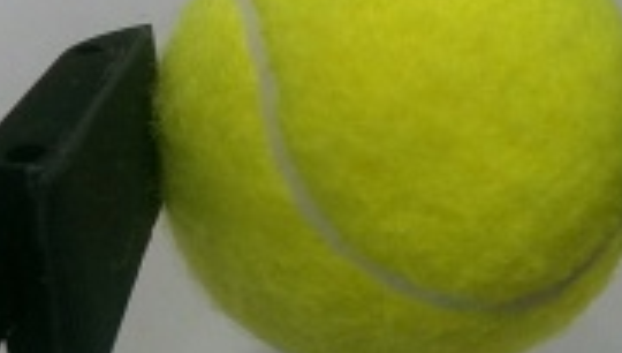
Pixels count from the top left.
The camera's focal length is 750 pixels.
Input: So how far away from us is the surface at (609,133) in this picture? In mm, please. Roughly is fine. Spell it out.
Output: Ninety-six millimetres
Input: At what distance from the camera does the tennis ball at (402,129) appear? In mm, please. Roughly is fine. Spell it out.
Output: Eighty-eight millimetres
Input: Give me the direct distance from the surface at (447,212) to the tennis ball at (402,129). In mm, please. Roughly is fine. Spell it out.
Output: Eleven millimetres
Input: Could you estimate how far the surface at (495,164) is from the camera? In mm, please. Roughly is fine. Spell it out.
Output: Eighty-nine millimetres
Input: I need to know if the surface at (70,299) is closer than 200 millimetres to the camera. Return a boolean.
Output: True
Input: Checking: how far is the surface at (495,164) from the surface at (295,285)? In mm, please. Roughly is fine. Spell it out.
Output: Thirty millimetres
Input: Work out how far the surface at (302,278) is from the surface at (609,133). In mm, please. Roughly is fine. Spell it out.
Output: Forty-four millimetres
